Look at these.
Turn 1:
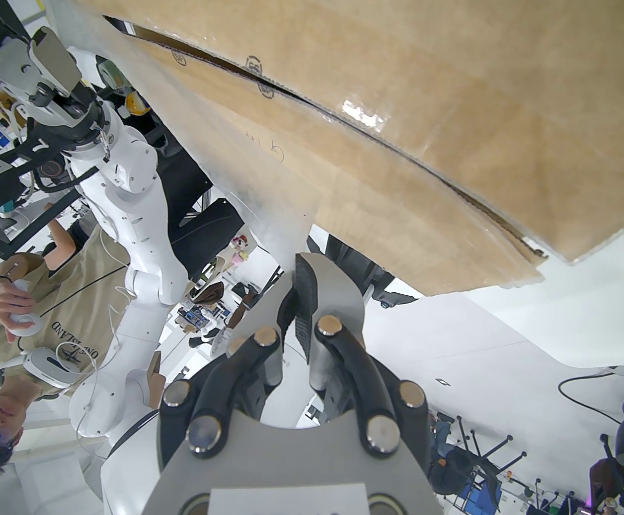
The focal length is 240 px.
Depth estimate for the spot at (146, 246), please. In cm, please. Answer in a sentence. In camera coordinates, the spot at (146, 246) has a depth of 41.2 cm.
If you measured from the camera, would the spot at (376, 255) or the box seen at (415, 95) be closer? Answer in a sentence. Of the spot at (376, 255) and the box seen at (415, 95), the shallower in depth is the box seen at (415, 95).
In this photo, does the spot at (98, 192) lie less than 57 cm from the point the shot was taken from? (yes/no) Yes.
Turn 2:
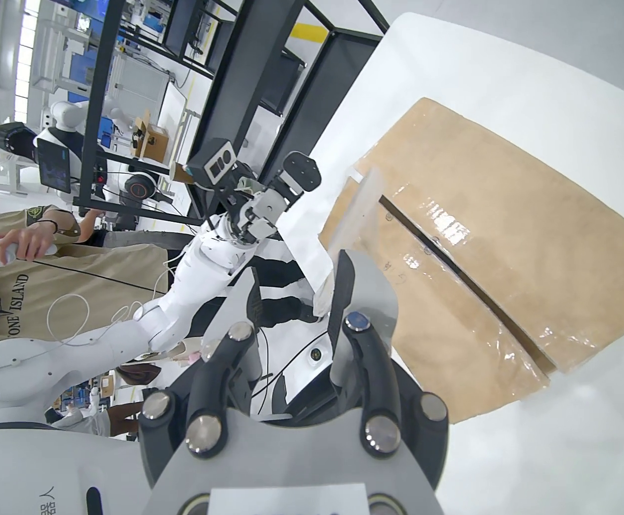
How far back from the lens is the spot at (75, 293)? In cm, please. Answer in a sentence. Seen from the camera, the spot at (75, 293) lies at a depth of 64.8 cm.
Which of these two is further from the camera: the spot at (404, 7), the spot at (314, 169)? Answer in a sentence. Comparing how far the spot at (404, 7) and the spot at (314, 169) are from the camera, the farther is the spot at (404, 7).
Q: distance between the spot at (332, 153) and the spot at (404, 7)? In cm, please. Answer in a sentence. As the crow flies, the spot at (332, 153) to the spot at (404, 7) is 118.8 cm.
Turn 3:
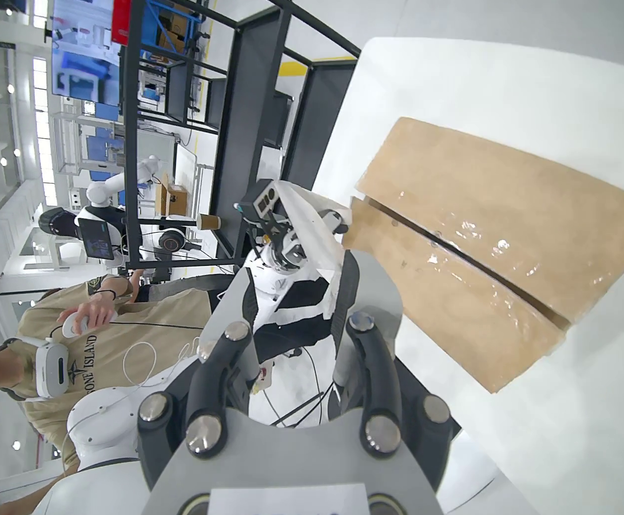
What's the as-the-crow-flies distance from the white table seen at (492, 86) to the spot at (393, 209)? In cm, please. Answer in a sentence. The vector from the white table seen at (492, 86) to the spot at (393, 209) has a length of 30.1 cm.
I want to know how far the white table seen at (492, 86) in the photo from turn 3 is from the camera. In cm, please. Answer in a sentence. The white table seen at (492, 86) in the photo from turn 3 has a depth from the camera of 38.7 cm.
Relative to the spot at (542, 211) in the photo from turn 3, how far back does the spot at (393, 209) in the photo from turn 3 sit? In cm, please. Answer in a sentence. From the viewpoint, the spot at (393, 209) in the photo from turn 3 is farther than the spot at (542, 211) in the photo from turn 3 by approximately 11.3 cm.
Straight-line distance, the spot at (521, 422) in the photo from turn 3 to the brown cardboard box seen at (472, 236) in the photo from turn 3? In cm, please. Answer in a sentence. A straight line from the spot at (521, 422) in the photo from turn 3 to the brown cardboard box seen at (472, 236) in the photo from turn 3 would be 35.7 cm long.
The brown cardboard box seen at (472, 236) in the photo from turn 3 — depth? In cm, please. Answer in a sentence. From where the picture was taken, the brown cardboard box seen at (472, 236) in the photo from turn 3 is about 26.9 cm away.
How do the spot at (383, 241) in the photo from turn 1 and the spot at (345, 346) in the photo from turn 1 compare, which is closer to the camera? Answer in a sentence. Checking the spot at (383, 241) in the photo from turn 1 against the spot at (345, 346) in the photo from turn 1, the one with less depth is the spot at (345, 346) in the photo from turn 1.
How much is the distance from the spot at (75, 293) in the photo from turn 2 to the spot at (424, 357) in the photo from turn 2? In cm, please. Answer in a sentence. Taking depth into account, the spot at (75, 293) in the photo from turn 2 and the spot at (424, 357) in the photo from turn 2 are 90.4 cm apart.
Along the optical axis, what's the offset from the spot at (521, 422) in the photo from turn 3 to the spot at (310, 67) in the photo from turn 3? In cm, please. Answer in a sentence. From the camera, the spot at (310, 67) in the photo from turn 3 is more distant than the spot at (521, 422) in the photo from turn 3 by 65.8 cm.
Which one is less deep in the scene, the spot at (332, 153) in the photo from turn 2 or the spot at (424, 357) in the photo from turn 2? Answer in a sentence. Between the spot at (424, 357) in the photo from turn 2 and the spot at (332, 153) in the photo from turn 2, the nearer to the camera turns out to be the spot at (424, 357) in the photo from turn 2.
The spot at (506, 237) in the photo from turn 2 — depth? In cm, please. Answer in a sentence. The depth of the spot at (506, 237) in the photo from turn 2 is 21.9 cm.
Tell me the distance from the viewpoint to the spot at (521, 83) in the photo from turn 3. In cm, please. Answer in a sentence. The photo places the spot at (521, 83) in the photo from turn 3 at a depth of 35.3 cm.
